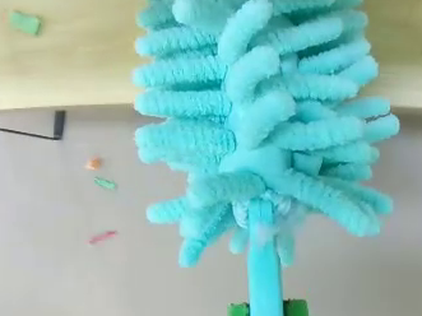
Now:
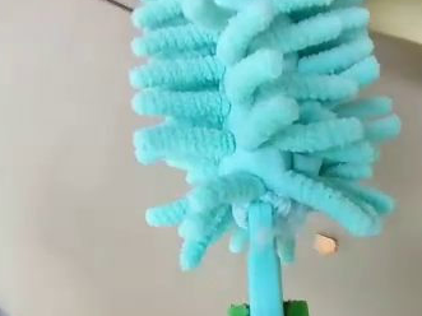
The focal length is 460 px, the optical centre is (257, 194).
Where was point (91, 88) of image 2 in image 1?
out of view
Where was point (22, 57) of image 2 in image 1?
out of view
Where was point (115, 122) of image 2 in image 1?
[13, 222]
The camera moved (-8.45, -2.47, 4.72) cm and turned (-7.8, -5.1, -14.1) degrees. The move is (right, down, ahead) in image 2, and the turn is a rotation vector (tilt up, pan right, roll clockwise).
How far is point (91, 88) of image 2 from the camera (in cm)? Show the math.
Same point in image 1: out of view, so can't triangulate
Estimated depth ≈ 45.8 cm
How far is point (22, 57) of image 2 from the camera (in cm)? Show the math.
Same point in image 1: out of view, so can't triangulate
Estimated depth ≈ 50.6 cm
